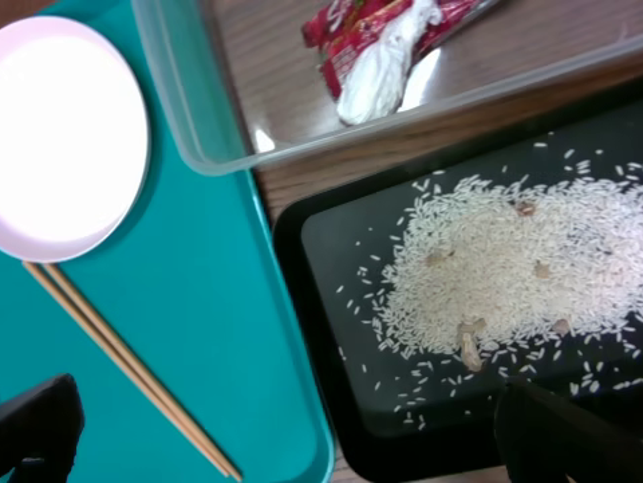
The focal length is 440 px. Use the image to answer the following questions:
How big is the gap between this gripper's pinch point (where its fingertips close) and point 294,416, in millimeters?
249

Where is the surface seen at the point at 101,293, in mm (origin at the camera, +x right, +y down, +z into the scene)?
(-181, 42, 342)

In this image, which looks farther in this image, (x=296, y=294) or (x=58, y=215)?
(x=58, y=215)

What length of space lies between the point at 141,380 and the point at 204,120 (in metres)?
0.212

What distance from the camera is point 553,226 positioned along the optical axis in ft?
0.939

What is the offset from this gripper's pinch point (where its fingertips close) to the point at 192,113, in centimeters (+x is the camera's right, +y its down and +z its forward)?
(-6.6, -10.7, 14.8)

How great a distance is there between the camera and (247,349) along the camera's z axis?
326 millimetres

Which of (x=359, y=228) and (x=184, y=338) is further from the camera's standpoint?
(x=184, y=338)

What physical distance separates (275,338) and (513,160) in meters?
0.203

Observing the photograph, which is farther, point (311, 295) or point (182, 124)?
point (311, 295)

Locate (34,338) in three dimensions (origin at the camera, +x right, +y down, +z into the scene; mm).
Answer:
(-249, 84, 356)

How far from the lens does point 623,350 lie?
0.941ft

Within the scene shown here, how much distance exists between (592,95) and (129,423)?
0.408 m

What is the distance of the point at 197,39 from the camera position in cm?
30.6

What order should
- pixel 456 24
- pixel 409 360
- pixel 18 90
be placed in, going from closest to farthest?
1. pixel 456 24
2. pixel 409 360
3. pixel 18 90

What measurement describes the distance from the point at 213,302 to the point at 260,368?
61 mm

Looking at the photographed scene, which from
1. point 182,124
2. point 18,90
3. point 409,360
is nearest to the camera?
point 182,124

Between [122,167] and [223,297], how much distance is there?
0.127 m

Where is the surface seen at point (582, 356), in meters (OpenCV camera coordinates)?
(0.166, 0.073, 0.290)

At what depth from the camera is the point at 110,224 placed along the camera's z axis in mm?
321

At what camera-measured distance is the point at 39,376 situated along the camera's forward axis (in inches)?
14.07

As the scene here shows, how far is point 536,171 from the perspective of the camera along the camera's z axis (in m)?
0.286

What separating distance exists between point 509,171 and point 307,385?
202 millimetres

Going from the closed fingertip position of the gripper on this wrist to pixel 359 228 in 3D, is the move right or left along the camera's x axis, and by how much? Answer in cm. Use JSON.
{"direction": "right", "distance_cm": 3.4}

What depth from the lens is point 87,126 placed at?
1.074 ft

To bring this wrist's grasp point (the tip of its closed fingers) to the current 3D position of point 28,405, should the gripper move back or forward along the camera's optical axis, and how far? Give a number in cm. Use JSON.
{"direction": "back", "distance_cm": 2.1}

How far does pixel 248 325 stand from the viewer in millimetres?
324
